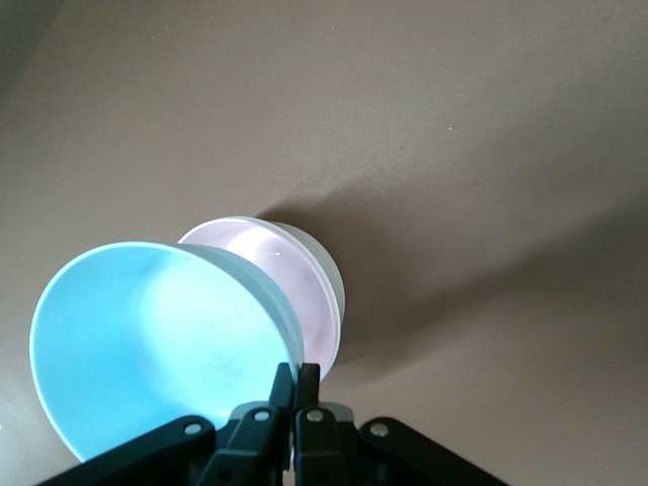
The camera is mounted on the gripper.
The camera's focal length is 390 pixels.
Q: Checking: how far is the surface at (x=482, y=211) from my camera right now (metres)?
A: It's about 0.221 metres away.
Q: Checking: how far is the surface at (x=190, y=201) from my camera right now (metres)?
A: It's about 0.287 metres away.
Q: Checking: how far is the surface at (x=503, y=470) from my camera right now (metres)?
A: It's about 0.247 metres away.
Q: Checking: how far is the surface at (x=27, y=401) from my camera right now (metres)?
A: It's about 0.399 metres away.
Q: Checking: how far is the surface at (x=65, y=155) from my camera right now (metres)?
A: It's about 0.321 metres away.
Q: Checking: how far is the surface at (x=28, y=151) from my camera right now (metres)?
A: It's about 0.334 metres away.
